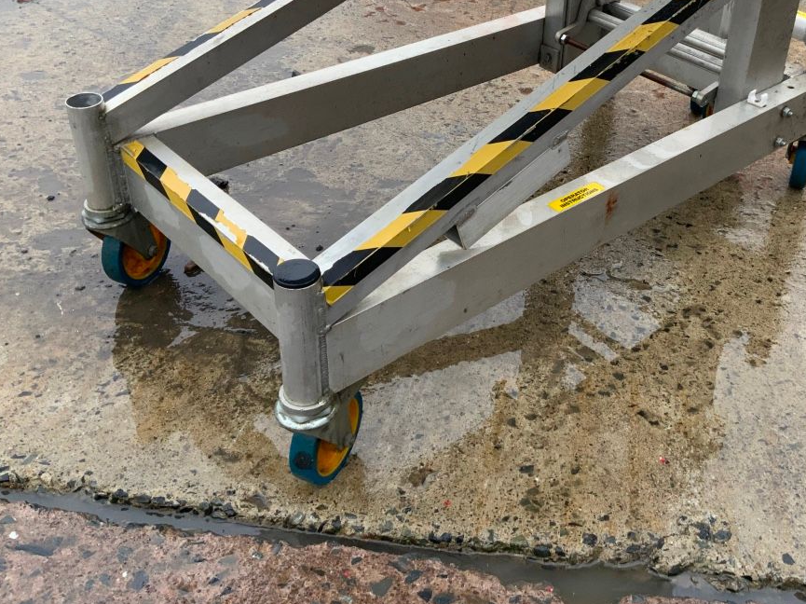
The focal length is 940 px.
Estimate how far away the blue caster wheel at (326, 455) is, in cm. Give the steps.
Edge pixels: (288, 462), (363, 413)
True size ≈ 11.7 cm
Apparent size = √((363 - 288)² + (462 - 413)²) = 90 px
Distance from the camera = focal length · true size / apparent size = 940 · 11.7 / 90 = 122.2 cm
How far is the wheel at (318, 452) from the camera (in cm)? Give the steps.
Edge pixels: (288, 463), (363, 413)
True size ≈ 11.6 cm
Apparent size = √((363 - 288)² + (463 - 413)²) = 90 px
Distance from the camera = focal length · true size / apparent size = 940 · 11.6 / 90 = 121.2 cm
